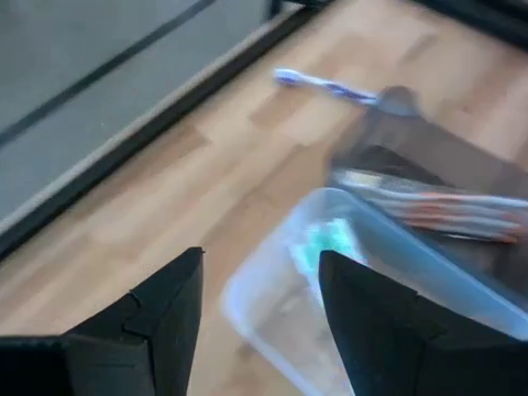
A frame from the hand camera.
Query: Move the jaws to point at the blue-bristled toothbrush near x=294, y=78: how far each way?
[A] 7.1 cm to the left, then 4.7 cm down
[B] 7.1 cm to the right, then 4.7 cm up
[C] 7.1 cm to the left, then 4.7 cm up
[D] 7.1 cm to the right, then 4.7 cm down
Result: [B]
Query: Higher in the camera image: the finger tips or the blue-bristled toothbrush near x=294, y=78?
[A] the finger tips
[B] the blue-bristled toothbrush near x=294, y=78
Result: [B]
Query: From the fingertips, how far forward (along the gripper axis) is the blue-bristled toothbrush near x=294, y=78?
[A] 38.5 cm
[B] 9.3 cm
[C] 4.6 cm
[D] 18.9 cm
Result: [A]
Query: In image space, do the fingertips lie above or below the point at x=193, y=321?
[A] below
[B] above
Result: [B]
